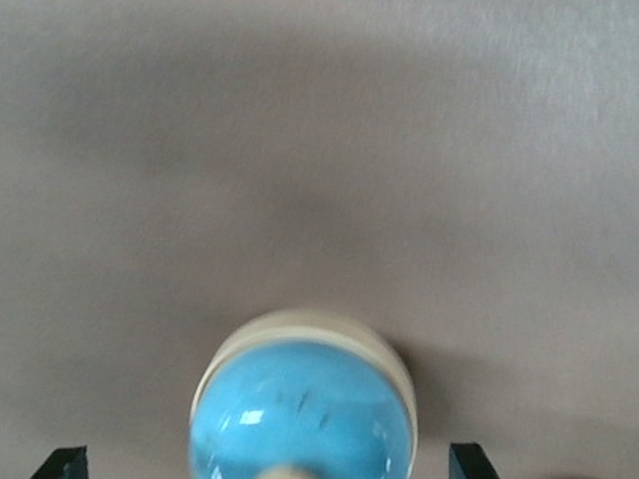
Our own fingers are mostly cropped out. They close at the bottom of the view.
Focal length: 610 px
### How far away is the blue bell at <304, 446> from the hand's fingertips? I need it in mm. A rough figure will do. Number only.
29

